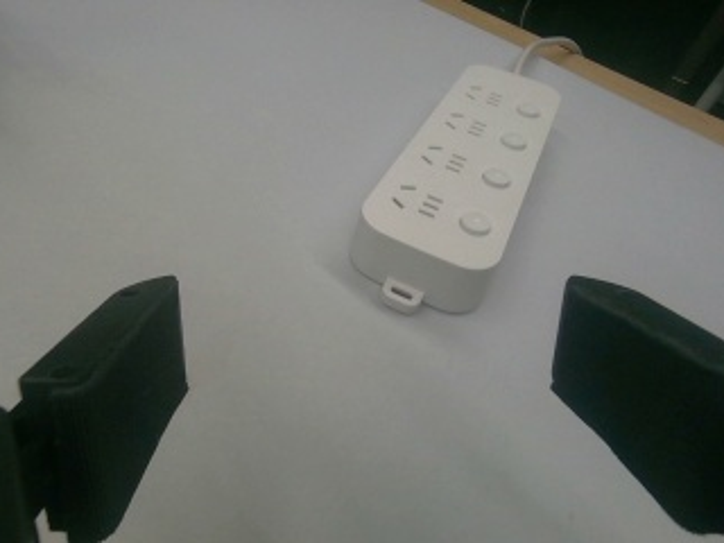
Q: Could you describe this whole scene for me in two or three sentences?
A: A white power strip lies on a plain, pale surface, with its cord running off toward a light brown edge at the top right. Two dark gripper fingers reach in from the left and right sides, spread wide apart. Beyond the edge, the background is dark.
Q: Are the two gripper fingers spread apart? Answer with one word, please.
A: Yes
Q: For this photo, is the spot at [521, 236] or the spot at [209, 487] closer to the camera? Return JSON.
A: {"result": "spot at [209, 487]"}
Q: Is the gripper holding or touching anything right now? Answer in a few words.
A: No, nothing.
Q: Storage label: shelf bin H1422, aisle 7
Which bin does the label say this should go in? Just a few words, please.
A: Bin H1422
